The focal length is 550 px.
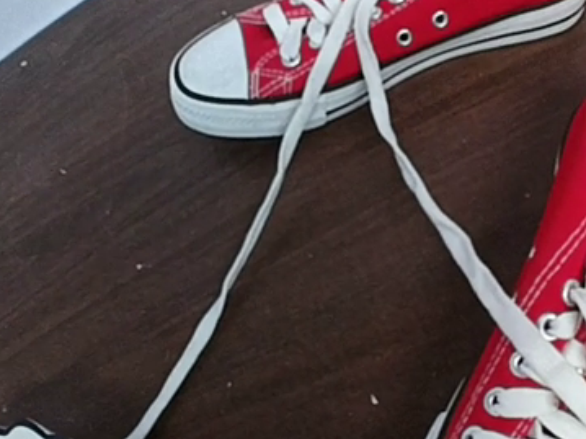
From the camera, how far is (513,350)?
174 mm

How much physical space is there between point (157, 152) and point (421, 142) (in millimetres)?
164

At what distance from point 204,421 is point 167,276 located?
8.3 centimetres

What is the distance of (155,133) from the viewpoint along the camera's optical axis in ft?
1.137

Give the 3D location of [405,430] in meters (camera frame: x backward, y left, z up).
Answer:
(-0.223, -0.048, -0.092)

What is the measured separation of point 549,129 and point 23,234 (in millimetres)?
339

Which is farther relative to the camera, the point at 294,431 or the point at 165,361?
the point at 165,361

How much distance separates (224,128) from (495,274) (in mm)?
159

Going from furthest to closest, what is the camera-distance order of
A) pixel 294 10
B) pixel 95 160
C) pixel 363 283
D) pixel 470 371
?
pixel 95 160 → pixel 294 10 → pixel 363 283 → pixel 470 371

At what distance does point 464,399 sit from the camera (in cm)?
18.3

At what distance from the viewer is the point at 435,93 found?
0.288 metres

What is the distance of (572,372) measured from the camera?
0.158 m

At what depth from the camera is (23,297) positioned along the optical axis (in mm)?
331

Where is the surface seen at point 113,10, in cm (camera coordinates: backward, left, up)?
(-43.1, 15.6, 17.8)

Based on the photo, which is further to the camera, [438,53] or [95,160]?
[95,160]

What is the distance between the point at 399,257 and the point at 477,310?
0.150 feet

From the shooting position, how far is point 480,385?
17.9 centimetres

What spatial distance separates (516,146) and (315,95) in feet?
0.343

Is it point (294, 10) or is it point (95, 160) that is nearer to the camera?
point (294, 10)

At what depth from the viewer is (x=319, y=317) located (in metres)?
0.258

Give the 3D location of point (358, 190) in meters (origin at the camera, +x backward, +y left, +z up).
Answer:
(-0.279, -0.033, 0.015)

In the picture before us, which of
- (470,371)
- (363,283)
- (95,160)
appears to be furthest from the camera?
(95,160)

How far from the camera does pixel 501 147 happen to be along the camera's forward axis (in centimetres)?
26.2
